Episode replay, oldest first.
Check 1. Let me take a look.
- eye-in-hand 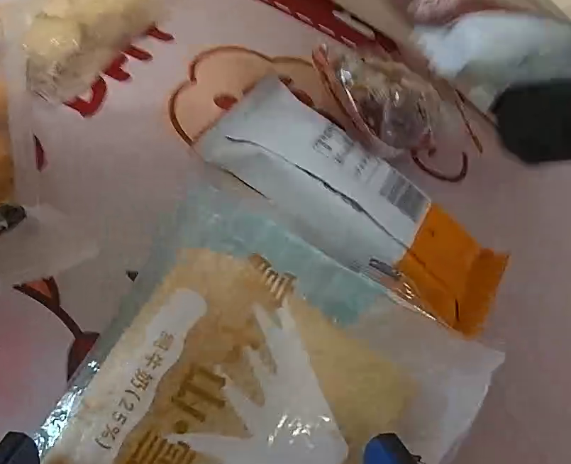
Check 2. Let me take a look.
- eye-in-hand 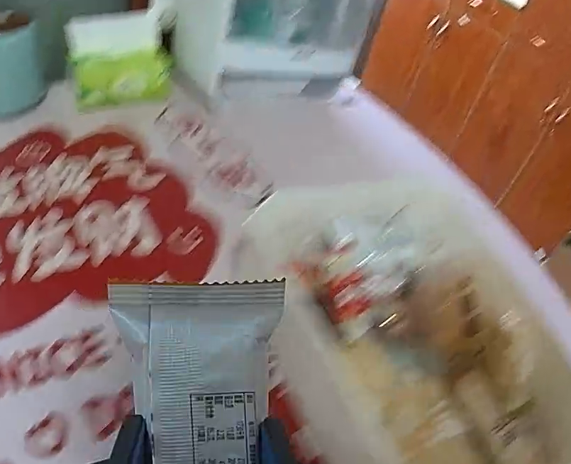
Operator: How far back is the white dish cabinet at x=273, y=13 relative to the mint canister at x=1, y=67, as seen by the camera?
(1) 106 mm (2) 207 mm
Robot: 1
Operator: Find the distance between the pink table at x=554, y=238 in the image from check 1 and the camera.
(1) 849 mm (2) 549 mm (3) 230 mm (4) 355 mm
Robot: 3
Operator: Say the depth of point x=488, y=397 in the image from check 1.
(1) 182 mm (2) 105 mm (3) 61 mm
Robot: 1
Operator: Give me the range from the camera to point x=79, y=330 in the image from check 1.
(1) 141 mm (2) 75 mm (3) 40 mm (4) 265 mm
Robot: 1
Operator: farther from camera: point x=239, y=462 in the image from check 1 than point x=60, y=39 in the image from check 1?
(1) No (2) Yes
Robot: 1
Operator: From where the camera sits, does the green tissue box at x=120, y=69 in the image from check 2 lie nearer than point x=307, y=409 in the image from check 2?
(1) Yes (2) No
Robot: 2
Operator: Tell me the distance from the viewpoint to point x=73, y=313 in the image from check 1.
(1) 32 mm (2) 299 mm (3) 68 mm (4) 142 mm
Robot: 4
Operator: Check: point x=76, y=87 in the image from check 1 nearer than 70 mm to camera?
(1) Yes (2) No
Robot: 2
